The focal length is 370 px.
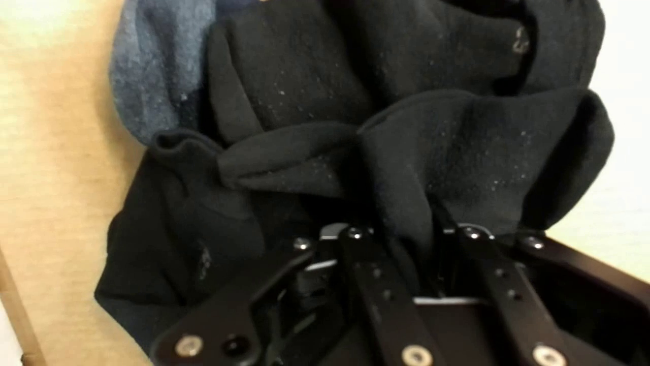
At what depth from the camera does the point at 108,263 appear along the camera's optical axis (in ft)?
0.598

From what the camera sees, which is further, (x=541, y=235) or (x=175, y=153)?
(x=175, y=153)

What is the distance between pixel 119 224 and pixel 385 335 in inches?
6.04

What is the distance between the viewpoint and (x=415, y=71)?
15.0 cm

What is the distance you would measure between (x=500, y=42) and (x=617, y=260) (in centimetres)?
14.5

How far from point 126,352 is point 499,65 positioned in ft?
0.826

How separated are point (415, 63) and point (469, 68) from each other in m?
0.022

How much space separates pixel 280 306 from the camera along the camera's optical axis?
0.115m

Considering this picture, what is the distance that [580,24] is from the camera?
0.139 metres

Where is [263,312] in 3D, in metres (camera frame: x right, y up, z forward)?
(-0.017, -0.034, 0.098)

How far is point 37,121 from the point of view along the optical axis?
182 millimetres

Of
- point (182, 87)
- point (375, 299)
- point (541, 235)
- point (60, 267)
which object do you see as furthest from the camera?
point (60, 267)

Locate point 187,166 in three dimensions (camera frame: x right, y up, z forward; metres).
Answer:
(-0.059, 0.007, 0.156)

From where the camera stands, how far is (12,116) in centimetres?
18.2

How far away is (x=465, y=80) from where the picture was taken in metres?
0.151

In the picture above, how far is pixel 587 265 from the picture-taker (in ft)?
0.352

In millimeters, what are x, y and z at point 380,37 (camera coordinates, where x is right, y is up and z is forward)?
(21, 57, 146)

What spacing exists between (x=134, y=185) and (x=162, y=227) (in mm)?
24

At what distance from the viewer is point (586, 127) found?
145 mm

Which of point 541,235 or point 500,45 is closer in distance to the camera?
point 541,235

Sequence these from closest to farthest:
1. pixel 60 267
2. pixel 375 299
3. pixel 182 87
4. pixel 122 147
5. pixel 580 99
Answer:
pixel 375 299
pixel 580 99
pixel 182 87
pixel 122 147
pixel 60 267

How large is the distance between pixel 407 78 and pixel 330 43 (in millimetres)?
36
